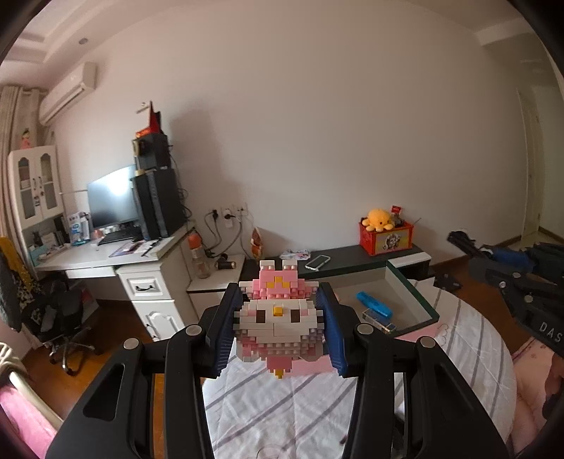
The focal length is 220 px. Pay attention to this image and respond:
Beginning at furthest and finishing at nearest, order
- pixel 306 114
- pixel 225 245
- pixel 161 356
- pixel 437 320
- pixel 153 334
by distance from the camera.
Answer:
pixel 225 245 → pixel 306 114 → pixel 153 334 → pixel 437 320 → pixel 161 356

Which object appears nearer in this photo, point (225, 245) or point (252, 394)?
point (252, 394)

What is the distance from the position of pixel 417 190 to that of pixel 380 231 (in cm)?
53.2

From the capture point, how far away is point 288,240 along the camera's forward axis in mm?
1423

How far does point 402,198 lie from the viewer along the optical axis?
1347 mm

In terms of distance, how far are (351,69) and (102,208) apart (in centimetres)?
196.2

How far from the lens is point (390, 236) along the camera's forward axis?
120.6cm

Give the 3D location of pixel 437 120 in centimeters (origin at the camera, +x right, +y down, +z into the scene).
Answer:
(124.7, -86.5, 116.4)

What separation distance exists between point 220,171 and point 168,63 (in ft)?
3.080

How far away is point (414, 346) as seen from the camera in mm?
64

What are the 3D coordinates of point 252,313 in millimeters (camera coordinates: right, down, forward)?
(-11, 37, 94)

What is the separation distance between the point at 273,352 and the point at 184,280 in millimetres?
1146

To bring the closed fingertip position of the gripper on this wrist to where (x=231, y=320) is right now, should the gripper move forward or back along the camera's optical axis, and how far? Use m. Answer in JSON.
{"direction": "back", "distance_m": 0.041}

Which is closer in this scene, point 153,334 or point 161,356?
point 161,356

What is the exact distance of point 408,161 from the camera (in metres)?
1.268

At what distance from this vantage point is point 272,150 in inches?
49.21

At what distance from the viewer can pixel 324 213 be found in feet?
4.503

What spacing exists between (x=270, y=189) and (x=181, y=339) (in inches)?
50.76

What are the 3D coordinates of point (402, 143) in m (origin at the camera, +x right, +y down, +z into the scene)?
(0.876, -0.617, 1.232)

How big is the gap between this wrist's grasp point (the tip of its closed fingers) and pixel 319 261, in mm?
1186

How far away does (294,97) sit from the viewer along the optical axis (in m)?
1.154

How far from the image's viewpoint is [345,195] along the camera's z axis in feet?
4.392

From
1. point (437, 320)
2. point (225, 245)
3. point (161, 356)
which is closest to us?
point (161, 356)

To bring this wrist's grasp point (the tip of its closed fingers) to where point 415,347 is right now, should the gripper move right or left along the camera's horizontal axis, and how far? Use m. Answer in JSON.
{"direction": "right", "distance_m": 0.054}

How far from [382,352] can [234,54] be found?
5.197ft

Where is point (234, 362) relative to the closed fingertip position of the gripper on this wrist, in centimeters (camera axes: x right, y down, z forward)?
(-7.4, 19.4, 19.7)

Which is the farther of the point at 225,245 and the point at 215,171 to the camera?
the point at 225,245
